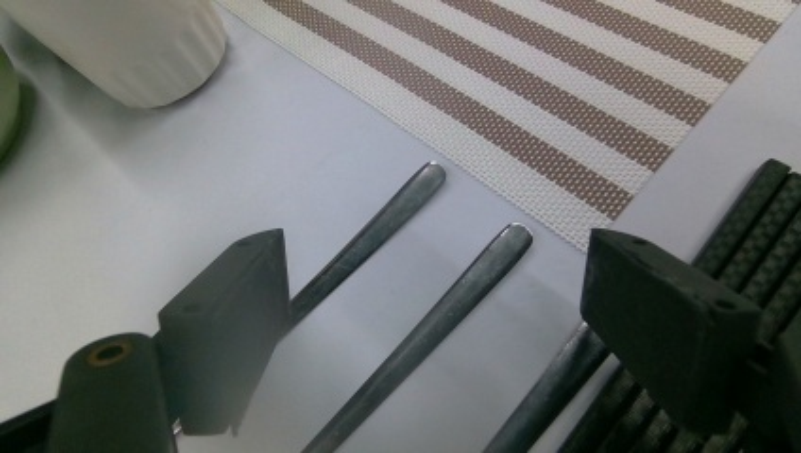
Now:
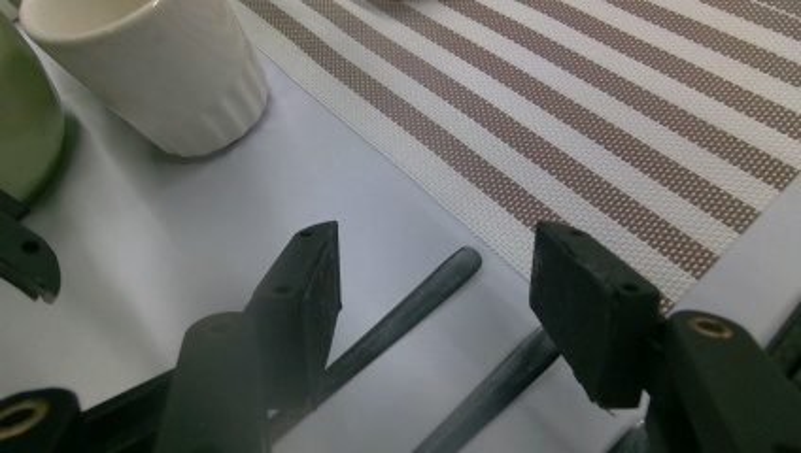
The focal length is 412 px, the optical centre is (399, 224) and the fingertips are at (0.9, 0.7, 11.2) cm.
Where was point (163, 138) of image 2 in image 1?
[120, 89]
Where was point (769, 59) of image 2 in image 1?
out of view
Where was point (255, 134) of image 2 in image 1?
[217, 82]
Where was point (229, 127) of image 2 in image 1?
[187, 74]
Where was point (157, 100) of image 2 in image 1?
[108, 42]
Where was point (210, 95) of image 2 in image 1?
[163, 38]
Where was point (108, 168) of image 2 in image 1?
[70, 128]
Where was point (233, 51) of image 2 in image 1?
[184, 1]
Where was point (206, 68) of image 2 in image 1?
[155, 7]
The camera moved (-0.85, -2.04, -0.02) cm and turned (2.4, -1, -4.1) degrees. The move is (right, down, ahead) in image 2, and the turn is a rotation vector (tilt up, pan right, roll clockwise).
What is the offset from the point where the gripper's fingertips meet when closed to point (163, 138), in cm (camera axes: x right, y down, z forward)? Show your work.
Match in image 1: (120, 89)
Lens distortion: small
Corrected for the turn = (120, 89) rotated by (-2.4, 1, 4.1) degrees = (143, 90)
Parallax in y = 90 - 138 = -48 px
Pixels from centre = 90 - 224 = -134 px
Depth = (focal length * move down - pixels from centre * move ahead) / parallax = (412 * (-2.04) - (-134) * (-0.02)) / (-48) = (-840.48 - 2.68) / (-48) = -843.16 / (-48) = 17.6 cm
Right of the camera = (x - centre x) * depth / focal length = (163 - 399) * 17.6 / 412 = -10.1 cm
Down from the camera = (y - centre y) * depth / focal length = (138 - 224) * 17.6 / 412 = -3.7 cm
From the fingertips = (right, down, depth) - fingertips = (-10.1, -3.7, 17.6) - (0.9, 0.7, 11.2) = (-11.0, -4.4, 6.4) cm
Between the fingers? no
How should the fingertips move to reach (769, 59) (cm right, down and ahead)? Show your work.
Match in image 1: out of view, so can't triangulate
Depth: about 16.2 cm
Right of the camera: about 14.7 cm
Down from the camera: about -6.6 cm
From the fingertips = (right, down, depth) - fingertips = (14.7, -6.6, 16.2) - (0.9, 0.7, 11.2) = (13.8, -7.3, 5.0) cm
Between the fingers? no
